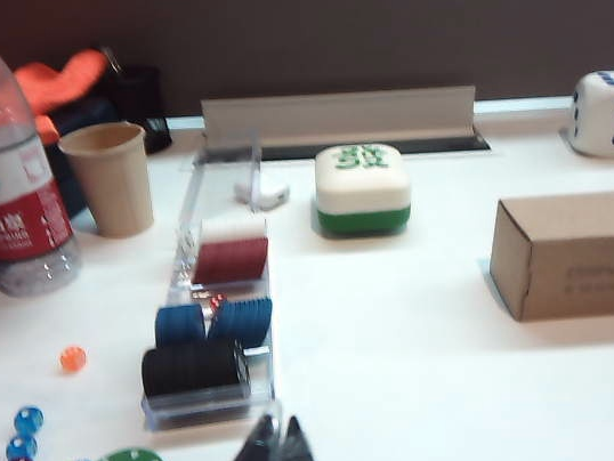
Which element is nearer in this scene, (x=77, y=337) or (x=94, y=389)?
(x=94, y=389)

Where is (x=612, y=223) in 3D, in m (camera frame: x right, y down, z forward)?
(0.205, -0.005, 0.342)

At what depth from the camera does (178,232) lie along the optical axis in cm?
45.5

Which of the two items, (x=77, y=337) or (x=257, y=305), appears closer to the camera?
(x=257, y=305)

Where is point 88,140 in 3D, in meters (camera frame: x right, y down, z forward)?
(-0.206, -0.085, 0.499)

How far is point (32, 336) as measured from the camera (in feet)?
1.28

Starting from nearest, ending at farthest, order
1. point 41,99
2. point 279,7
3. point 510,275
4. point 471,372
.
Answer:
point 471,372
point 510,275
point 41,99
point 279,7

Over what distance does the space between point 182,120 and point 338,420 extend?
560 millimetres

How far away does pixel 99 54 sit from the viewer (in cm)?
65.3

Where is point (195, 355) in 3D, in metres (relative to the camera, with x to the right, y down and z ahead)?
(-0.064, 0.072, 0.300)

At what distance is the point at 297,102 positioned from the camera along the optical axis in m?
0.69

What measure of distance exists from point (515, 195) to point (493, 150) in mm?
122

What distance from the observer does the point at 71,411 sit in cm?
32.6

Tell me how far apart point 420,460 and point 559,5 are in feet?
2.03

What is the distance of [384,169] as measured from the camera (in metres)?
0.46

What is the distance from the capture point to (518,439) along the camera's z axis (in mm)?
280

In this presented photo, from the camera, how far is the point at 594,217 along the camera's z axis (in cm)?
35.1

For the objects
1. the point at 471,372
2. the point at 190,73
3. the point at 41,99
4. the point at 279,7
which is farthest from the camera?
the point at 190,73

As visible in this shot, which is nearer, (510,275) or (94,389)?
(94,389)

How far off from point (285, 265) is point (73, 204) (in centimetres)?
24.7

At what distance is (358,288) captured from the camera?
0.41m

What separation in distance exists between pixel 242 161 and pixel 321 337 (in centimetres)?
33.1

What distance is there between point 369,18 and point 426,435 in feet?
1.79
